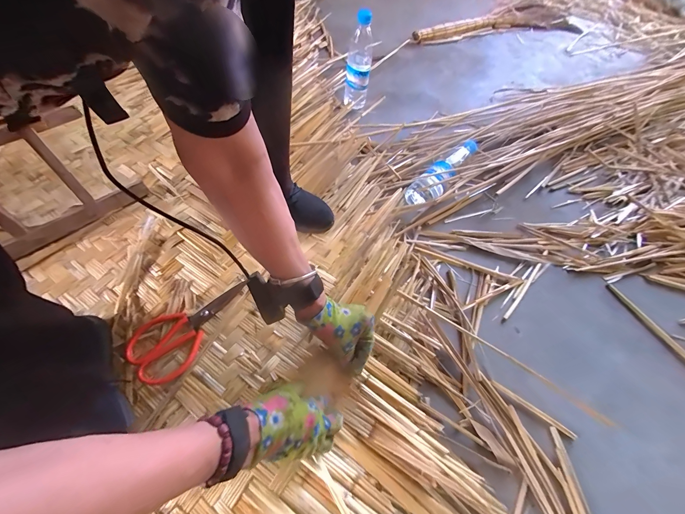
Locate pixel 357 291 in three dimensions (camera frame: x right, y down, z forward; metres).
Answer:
(0.026, 0.060, 0.510)

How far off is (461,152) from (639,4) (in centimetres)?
186.5

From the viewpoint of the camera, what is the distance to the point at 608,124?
827 millimetres

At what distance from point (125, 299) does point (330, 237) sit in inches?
14.42

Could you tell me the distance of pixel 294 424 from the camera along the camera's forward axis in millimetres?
413

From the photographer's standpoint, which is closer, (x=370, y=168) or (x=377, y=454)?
(x=377, y=454)

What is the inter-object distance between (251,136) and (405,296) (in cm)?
36.5

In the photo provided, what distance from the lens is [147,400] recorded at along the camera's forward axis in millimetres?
424

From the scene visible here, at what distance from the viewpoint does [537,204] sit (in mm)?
715

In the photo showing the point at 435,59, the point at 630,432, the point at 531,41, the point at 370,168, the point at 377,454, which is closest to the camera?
the point at 377,454

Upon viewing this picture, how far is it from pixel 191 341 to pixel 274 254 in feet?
0.810

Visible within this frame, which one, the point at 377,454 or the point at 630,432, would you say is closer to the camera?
the point at 377,454

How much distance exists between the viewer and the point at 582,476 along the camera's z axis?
0.436 m

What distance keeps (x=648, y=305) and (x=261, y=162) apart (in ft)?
2.559

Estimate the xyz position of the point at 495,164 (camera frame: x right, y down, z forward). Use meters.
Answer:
(0.341, -0.206, 0.655)

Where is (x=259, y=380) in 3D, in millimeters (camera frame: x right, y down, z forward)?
(-123, 184, 436)

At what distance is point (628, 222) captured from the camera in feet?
2.235

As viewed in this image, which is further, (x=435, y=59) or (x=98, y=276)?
(x=435, y=59)

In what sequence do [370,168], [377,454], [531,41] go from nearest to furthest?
[377,454] < [370,168] < [531,41]

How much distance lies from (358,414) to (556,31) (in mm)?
1794

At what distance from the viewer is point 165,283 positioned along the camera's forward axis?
50.9cm

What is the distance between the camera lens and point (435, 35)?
110.1 centimetres

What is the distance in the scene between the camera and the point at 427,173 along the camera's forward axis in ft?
2.118
